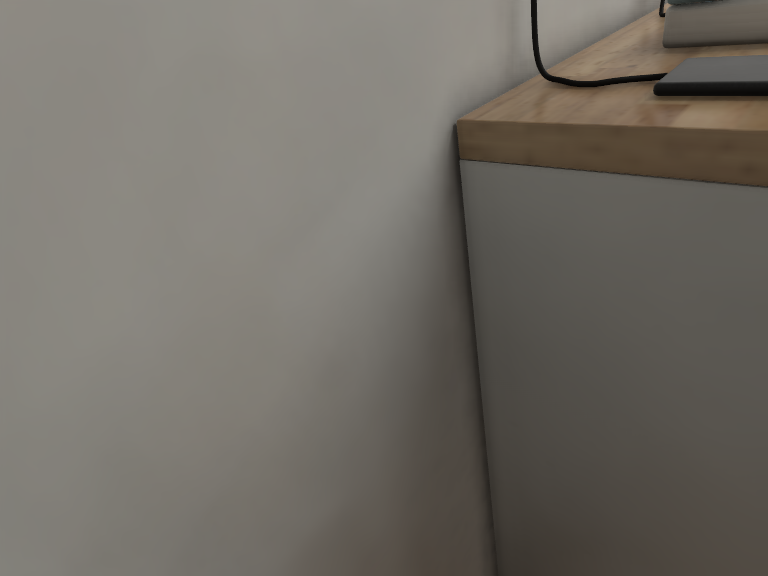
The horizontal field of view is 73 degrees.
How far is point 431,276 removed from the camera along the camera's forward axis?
0.536 metres

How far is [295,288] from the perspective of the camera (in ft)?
1.297

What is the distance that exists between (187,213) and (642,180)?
347 millimetres

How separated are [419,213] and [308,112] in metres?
0.165

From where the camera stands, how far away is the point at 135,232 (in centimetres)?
29.3

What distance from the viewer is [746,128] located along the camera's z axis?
35.7cm

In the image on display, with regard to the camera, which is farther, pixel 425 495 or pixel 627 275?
pixel 425 495

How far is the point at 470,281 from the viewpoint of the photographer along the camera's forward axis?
0.602m

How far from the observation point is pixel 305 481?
1.501 ft

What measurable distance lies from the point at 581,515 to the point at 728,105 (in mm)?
526

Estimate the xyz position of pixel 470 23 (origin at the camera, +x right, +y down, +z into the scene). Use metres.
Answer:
(0.082, -0.250, 0.487)

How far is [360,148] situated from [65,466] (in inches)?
11.58

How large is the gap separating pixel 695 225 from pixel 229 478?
412 millimetres

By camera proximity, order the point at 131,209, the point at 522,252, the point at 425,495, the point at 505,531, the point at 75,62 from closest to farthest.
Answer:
the point at 75,62 → the point at 131,209 → the point at 522,252 → the point at 425,495 → the point at 505,531

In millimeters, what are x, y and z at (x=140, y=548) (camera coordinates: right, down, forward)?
(-162, 174, 343)

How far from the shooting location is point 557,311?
538 mm

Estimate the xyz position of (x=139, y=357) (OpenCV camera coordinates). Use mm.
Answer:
(-148, 42, 312)

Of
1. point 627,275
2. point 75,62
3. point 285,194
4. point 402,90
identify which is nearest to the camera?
point 75,62

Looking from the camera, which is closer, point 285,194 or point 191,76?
point 191,76

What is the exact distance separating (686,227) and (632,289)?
0.078m

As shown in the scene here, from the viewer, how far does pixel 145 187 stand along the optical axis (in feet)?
0.955

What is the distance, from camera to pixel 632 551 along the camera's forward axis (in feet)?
2.149

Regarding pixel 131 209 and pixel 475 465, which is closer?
pixel 131 209
